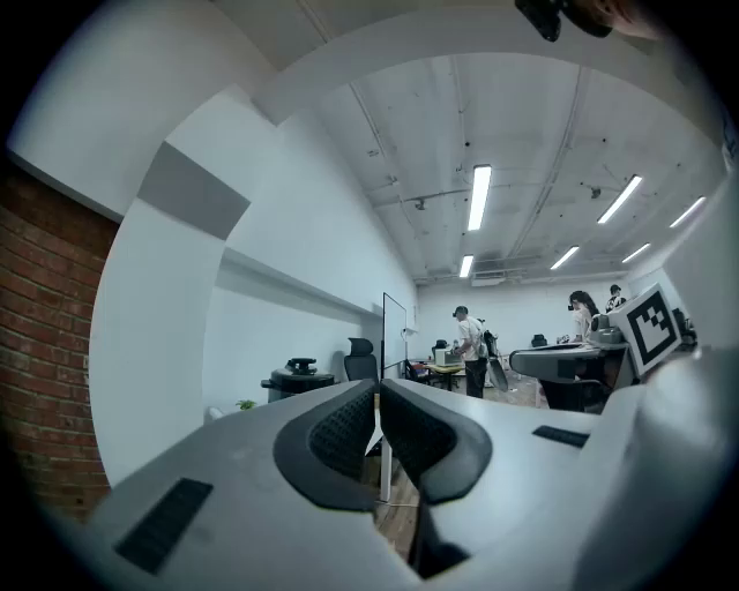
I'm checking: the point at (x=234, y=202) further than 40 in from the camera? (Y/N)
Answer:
N
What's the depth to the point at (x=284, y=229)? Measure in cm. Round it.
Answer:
91
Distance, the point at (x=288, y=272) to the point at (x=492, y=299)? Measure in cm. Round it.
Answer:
552
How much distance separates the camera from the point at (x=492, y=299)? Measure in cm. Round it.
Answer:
465
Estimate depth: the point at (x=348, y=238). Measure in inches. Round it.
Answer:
64
